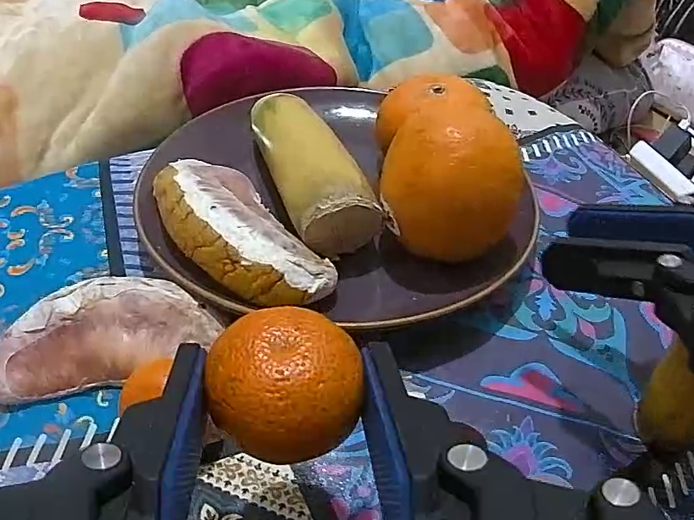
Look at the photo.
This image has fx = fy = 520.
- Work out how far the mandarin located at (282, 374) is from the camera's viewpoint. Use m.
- 0.101 m
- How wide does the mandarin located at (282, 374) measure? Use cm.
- 3.3 cm
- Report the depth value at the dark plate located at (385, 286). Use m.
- 0.209 m
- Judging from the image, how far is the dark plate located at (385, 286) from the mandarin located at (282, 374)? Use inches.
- 4.6 in
